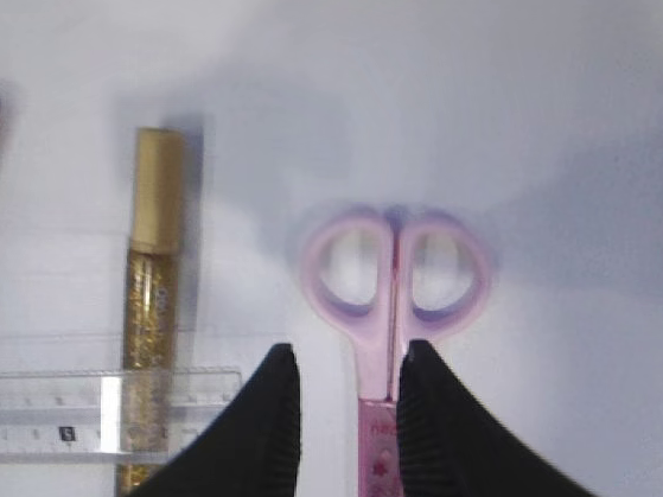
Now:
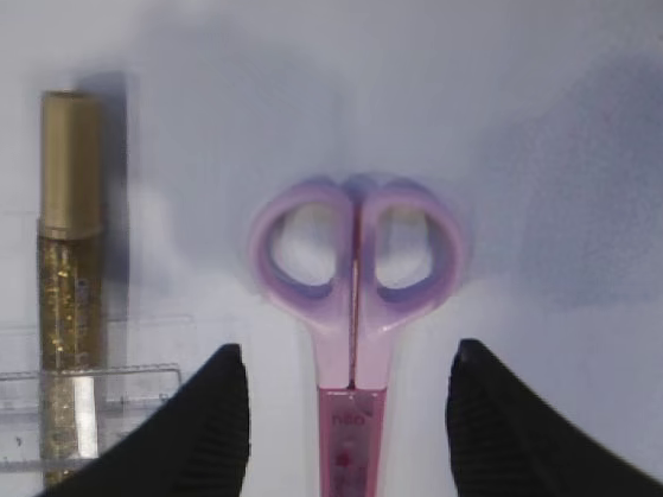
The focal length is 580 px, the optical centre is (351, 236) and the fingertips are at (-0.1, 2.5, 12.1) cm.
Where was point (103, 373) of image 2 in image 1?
[175, 373]
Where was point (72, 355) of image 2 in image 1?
[149, 356]
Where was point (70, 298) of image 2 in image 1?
[151, 305]
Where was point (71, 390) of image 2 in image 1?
[146, 388]
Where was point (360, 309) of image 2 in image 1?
[397, 328]
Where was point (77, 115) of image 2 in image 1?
[164, 149]
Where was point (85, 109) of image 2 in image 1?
[170, 144]
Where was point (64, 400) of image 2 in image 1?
[139, 397]
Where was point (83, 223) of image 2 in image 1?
[165, 241]
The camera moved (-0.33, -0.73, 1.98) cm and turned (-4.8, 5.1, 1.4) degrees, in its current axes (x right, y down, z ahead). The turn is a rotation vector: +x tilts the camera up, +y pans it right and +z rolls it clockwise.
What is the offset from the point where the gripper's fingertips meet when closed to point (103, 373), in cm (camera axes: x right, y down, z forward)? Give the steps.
Same point in image 1: (175, 373)
Lens distortion: small
Corrected for the turn = (175, 373) rotated by (4.8, -5.1, -1.4) degrees = (123, 331)
Parallax in y = 331 − 373 = -42 px
Pixels from centre = 331 − 236 = 95 px
Depth = (focal length × move down − pixels from centre × move ahead) ÷ parallax = (580 × (-0.73) − 95 × 1.98) ÷ (-42) = (-423.4 − 188.1) ÷ (-42) = -611.5 ÷ (-42) = 14.6 cm
Right of the camera = (x − centre x) × depth ÷ focal length = (103 − 351) × 14.6 ÷ 580 = -6.2 cm
Down from the camera = (y − centre y) × depth ÷ focal length = (373 − 236) × 14.6 ÷ 580 = 3.4 cm
Offset = (right, down, depth) − fingertips = (-6.2, 3.4, 14.6) − (-0.1, 2.5, 12.1) = (-6.1, 0.9, 2.5) cm
Would closing now pinch that exact spot? no
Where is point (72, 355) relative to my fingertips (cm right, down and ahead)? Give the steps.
Same point in image 1: (149, 356)
Lens distortion: small
Corrected for the turn = (149, 356) rotated by (4.8, -5.1, -1.4) degrees = (95, 315)
Parallax in y = 315 − 355 = -40 px
Pixels from centre = 315 − 236 = 79 px
Depth = (focal length × move down − pixels from centre × move ahead) ÷ parallax = (580 × (-0.73) − 79 × 1.98) ÷ (-40) = (-423.4 − 156.42) ÷ (-40) = -579.82 ÷ (-40) = 14.5 cm
Right of the camera = (x − centre x) × depth ÷ focal length = (72 − 351) × 14.5 ÷ 580 = -7.0 cm
Down from the camera = (y − centre y) × depth ÷ focal length = (355 − 236) × 14.5 ÷ 580 = 3.0 cm
Offset = (right, down, depth) − fingertips = (-7.0, 3.0, 14.5) − (-0.1, 2.5, 12.1) = (-6.9, 0.5, 2.4) cm
Would closing now pinch that exact spot? no
